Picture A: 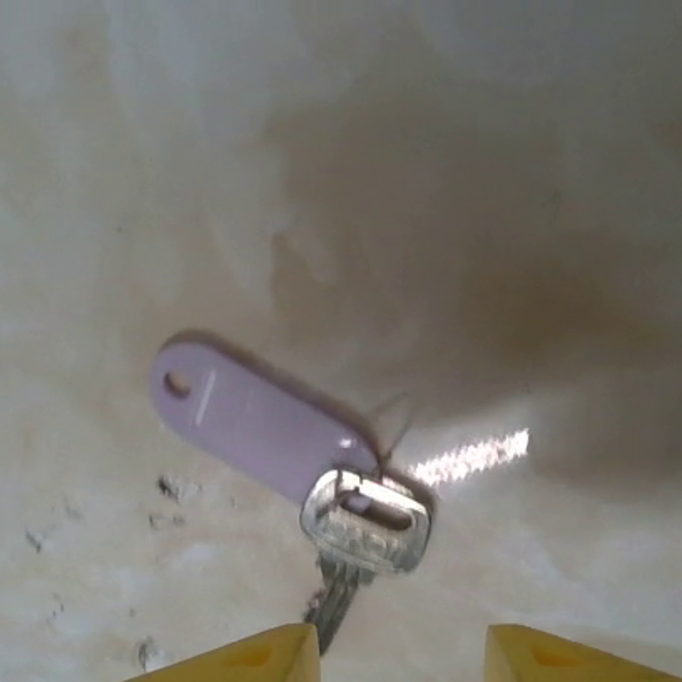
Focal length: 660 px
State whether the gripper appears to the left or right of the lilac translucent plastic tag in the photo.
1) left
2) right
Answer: 2
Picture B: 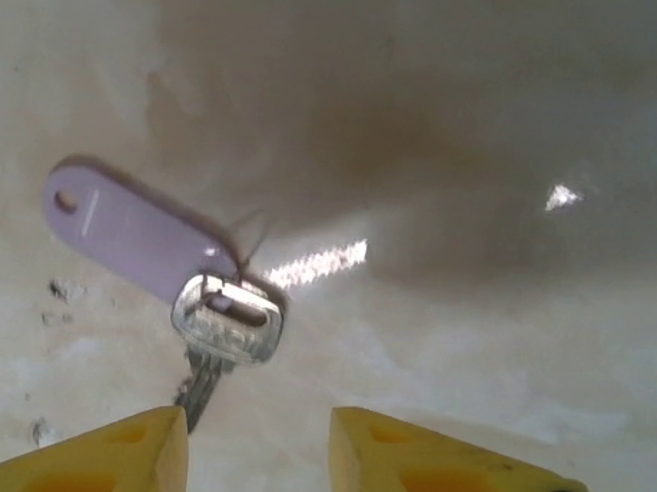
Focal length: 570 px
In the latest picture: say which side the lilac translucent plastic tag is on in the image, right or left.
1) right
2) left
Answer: 2
